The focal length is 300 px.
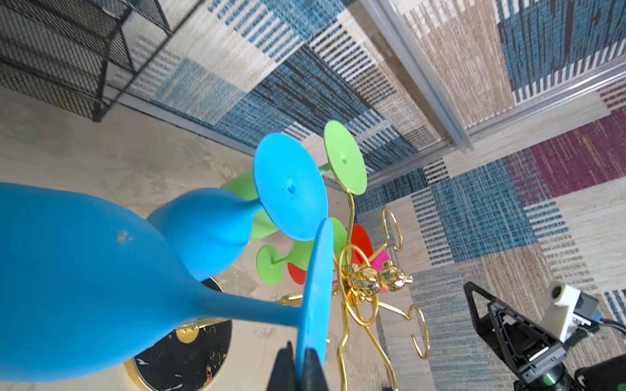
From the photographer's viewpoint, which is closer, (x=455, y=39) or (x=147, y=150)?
(x=147, y=150)

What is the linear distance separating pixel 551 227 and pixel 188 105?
843 millimetres

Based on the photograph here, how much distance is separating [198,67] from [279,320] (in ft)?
1.591

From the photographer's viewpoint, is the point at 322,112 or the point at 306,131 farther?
the point at 306,131

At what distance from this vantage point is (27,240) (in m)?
0.105

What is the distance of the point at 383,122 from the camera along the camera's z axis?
2.480 ft

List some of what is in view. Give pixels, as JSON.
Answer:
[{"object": "blue wine glass", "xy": [27, 278]}]

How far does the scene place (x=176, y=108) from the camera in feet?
1.824

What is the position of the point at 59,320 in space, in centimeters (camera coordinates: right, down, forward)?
(-9.1, 4.2, 10.3)

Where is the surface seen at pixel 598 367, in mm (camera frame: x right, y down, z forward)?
(388, 219, 428)

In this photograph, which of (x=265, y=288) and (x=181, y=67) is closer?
(x=181, y=67)

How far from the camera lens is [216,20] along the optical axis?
42.7cm

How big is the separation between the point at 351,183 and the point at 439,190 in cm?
68.8

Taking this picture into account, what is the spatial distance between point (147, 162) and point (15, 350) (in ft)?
1.346

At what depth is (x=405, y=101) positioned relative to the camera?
690mm

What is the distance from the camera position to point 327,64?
54.6 cm

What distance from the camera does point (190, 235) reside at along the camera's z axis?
0.229m

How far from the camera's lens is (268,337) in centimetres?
54.0
